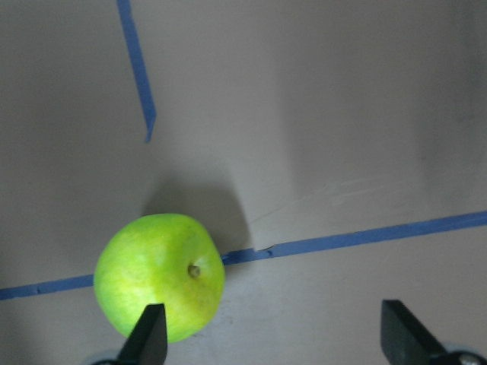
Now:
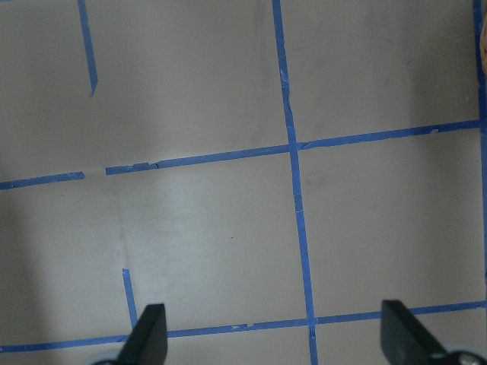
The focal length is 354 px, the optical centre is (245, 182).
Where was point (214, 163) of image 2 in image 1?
[375, 246]
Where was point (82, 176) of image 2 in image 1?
hidden
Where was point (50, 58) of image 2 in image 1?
[76, 81]
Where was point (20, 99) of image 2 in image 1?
[36, 154]
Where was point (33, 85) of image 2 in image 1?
[54, 130]
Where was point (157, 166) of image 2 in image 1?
[269, 253]
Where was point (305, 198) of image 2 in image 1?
out of view
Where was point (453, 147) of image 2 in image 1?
out of view
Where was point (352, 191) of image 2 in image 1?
out of view
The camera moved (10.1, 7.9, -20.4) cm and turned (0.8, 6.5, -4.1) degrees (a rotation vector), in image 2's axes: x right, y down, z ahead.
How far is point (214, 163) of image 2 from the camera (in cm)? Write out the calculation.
Same point in image 1: (375, 246)
Lens distortion: small
Corrected for the turn = (375, 246) rotated by (-0.8, -6.5, 4.1) degrees = (327, 256)
Parallax in x = 327 - 214 = 113 px
Pixels from centre = 327 - 245 = 82 px
Depth = (focal length · move right - pixels from centre · move ahead) / parallax = (354 · 10.1 - 82 · (-20.4)) / 113 = (3575.4 - (-1672.8)) / 113 = 5248.2 / 113 = 46.4 cm
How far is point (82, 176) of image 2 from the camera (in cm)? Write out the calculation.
Same point in image 1: hidden, so can't triangulate
Depth ≈ 47.7 cm
